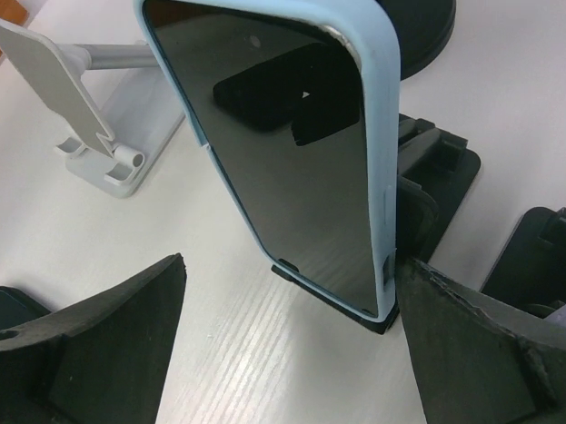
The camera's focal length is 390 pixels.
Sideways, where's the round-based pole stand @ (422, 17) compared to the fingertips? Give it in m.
Right by 0.084 meters.
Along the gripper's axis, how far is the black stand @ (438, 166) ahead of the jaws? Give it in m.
0.082 meters.
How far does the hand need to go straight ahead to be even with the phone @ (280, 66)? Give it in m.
0.006 meters.
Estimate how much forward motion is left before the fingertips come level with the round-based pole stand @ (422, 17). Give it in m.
0.177 meters.
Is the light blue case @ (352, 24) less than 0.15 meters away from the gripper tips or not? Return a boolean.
True
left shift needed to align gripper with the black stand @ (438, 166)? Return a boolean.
False
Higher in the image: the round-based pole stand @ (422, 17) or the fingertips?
The round-based pole stand @ (422, 17).
